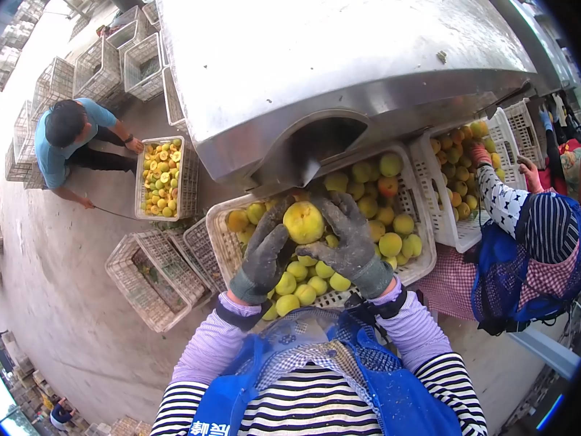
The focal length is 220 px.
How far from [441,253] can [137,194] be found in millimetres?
1684

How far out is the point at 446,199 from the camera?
1.620 feet

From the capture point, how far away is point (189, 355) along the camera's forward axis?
295mm

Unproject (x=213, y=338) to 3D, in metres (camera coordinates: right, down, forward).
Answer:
(-0.118, 0.193, 0.303)

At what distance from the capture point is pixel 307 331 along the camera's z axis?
0.367 metres

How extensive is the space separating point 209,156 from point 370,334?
47.9 centimetres

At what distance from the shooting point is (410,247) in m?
0.528

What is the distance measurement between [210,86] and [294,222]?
194 millimetres

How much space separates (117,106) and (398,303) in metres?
2.348

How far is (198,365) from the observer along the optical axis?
0.286 meters

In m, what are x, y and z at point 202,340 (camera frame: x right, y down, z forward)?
(-0.138, 0.202, 0.303)

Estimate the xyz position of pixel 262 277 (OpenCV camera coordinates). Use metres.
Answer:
(-0.039, 0.084, 0.301)

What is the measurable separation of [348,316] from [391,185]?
36.1cm

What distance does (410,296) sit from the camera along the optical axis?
31.1 cm

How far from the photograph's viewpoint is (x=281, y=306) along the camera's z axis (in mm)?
527

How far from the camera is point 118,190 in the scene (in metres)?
1.411

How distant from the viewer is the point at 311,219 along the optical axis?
29.2 centimetres
